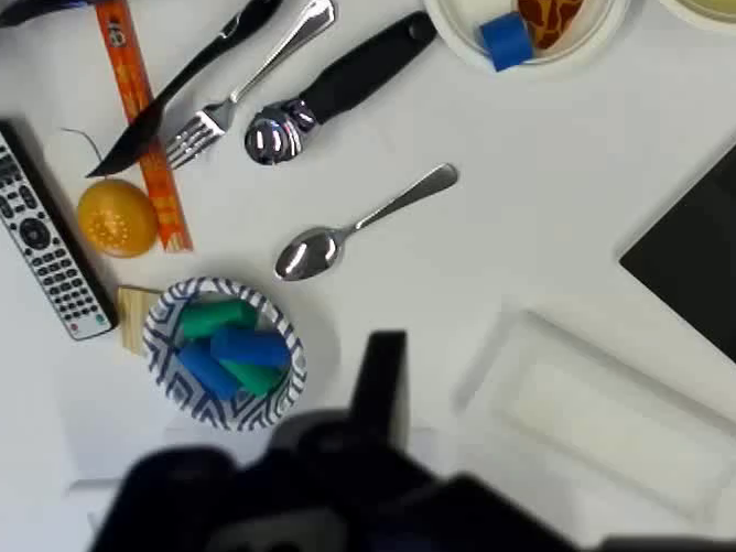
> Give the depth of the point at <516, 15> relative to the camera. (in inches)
Close to 20.7 inches.
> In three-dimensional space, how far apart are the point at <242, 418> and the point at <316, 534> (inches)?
Best guess: 24.6 inches.
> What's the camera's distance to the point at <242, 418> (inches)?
It's about 28.6 inches away.
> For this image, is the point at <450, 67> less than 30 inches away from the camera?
yes
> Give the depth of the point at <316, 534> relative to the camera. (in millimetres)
It's about 116 millimetres away.
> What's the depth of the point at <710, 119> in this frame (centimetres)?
It's 53.6 centimetres away.
